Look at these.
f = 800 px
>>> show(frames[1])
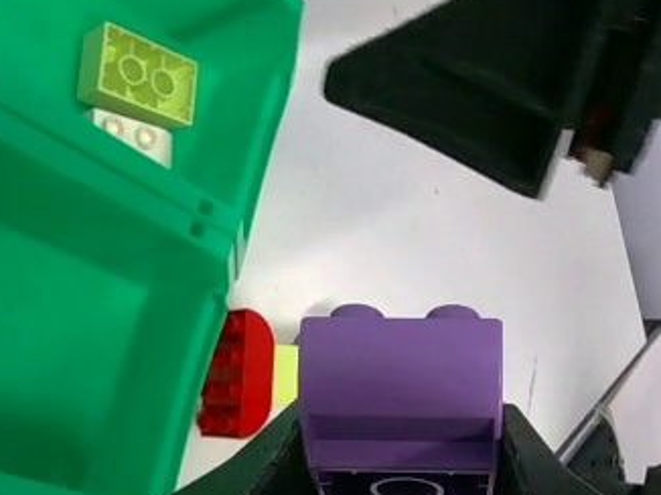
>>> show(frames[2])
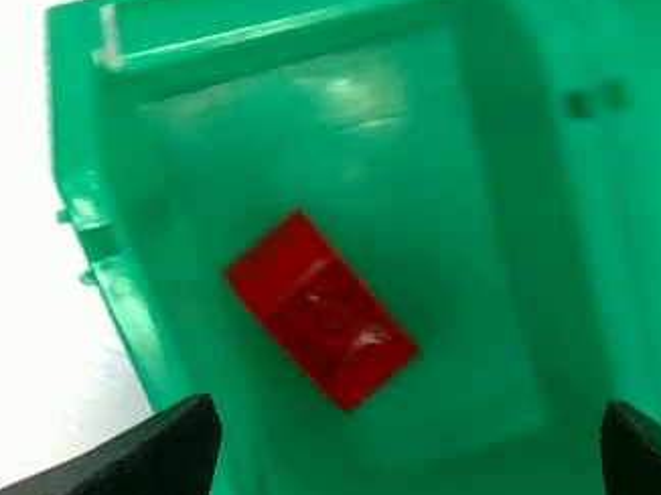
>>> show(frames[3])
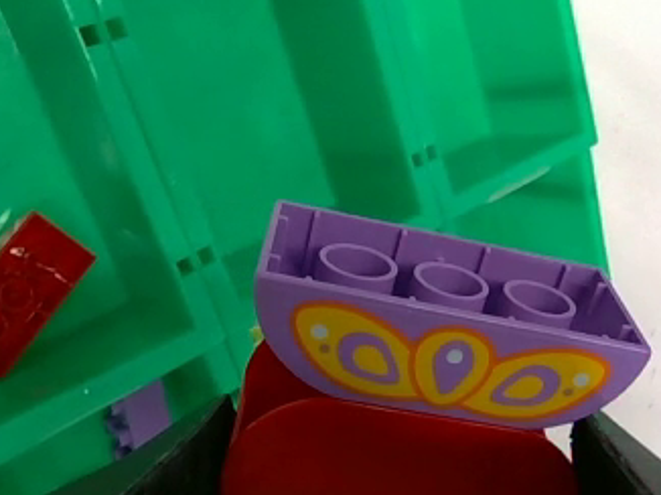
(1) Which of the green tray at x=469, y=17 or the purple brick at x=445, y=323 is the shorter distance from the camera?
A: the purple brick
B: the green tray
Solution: A
